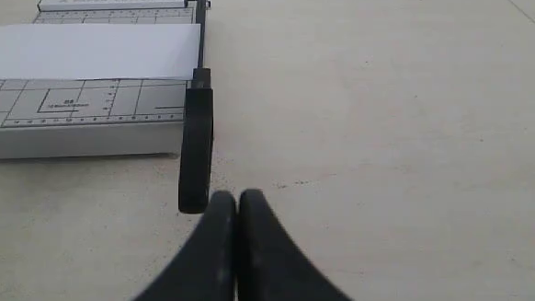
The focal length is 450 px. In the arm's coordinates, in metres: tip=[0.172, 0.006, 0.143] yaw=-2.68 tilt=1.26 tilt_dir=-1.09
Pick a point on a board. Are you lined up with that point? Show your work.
Board: at (57, 121)
Going straight down, the gripper lands: below the image
Offset right in the image ≈ -0.144 m
Offset up in the image ≈ 0.194 m
Image right, in the arm's axes = (cos(yaw), sin(yaw)) = (cos(-2.68), sin(-2.68)) = (-0.895, -0.445)
Image up, in the arm's axes = (-sin(yaw), cos(yaw)) = (0.445, -0.895)
Move = offset right · image right + offset up · image up = -0.144 · (-0.895, -0.445) + 0.194 · (0.445, -0.895) = (0.215, -0.110) m
Goal = tip + move = (0.172, 0.006) + (0.215, -0.110) = (0.387, -0.104) m
Length of the move = √(0.215² + (-0.110)²) = 0.242 m
Lined up (within 0.02 m)? 0.242 ≥ 0.02, so no
